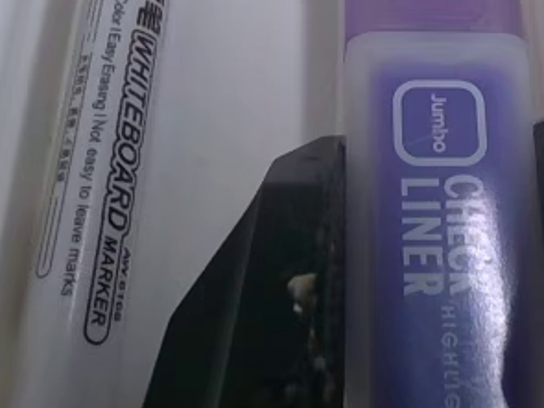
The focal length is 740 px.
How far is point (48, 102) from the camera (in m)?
0.122
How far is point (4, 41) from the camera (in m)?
0.120
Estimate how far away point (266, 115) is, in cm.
12.7
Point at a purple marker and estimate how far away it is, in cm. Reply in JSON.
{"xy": [449, 386], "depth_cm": 7.6}
